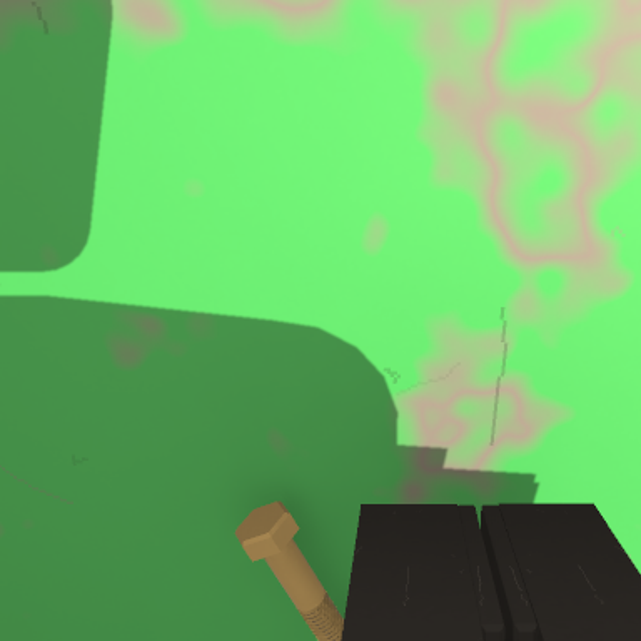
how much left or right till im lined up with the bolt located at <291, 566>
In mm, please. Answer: Something like 26 mm to the left.
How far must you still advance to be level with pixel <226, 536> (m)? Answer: It's 0.015 m.
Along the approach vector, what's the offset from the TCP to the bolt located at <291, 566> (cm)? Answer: The bolt located at <291, 566> is 0.9 cm ahead.
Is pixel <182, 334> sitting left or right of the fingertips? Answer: Pretty sure it's left.
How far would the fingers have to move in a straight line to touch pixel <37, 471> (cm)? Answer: It's 6.5 cm.
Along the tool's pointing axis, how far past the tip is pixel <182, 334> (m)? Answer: Still 0.005 m.
